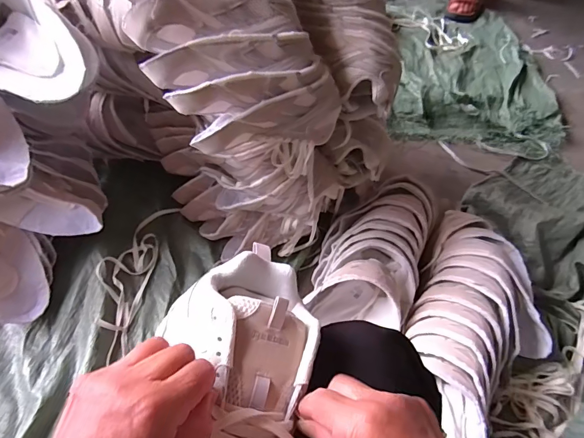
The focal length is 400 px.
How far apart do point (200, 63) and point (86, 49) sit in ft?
0.618

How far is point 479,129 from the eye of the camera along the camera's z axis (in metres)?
1.077

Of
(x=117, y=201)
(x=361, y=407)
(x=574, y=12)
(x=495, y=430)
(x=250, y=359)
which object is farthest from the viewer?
(x=574, y=12)

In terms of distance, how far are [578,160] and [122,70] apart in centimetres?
117.7

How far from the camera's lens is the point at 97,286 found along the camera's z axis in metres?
0.750

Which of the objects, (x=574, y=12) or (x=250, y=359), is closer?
(x=250, y=359)

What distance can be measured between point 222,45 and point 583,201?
952 mm

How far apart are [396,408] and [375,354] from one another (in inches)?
3.41

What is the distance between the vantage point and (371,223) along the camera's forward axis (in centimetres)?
72.9

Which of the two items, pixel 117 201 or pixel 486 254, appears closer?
pixel 486 254

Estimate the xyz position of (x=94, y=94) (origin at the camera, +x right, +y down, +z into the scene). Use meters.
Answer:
(-0.400, -0.253, 0.805)

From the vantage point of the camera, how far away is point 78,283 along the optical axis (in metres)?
0.762

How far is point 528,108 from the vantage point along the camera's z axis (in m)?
1.147

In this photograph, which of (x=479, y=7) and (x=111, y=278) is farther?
(x=479, y=7)

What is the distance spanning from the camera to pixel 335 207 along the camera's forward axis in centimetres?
80.2

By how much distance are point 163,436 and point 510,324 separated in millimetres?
617

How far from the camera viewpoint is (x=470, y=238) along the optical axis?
0.752 m

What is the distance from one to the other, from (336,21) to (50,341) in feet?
2.375

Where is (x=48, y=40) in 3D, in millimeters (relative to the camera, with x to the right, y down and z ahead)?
(-352, -259, 575)

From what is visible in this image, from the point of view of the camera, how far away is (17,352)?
0.694m

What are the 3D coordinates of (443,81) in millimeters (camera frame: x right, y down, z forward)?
(456, -415, 1196)

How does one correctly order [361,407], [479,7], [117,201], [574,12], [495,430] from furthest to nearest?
[574,12], [479,7], [117,201], [495,430], [361,407]

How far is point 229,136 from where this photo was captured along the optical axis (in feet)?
1.761
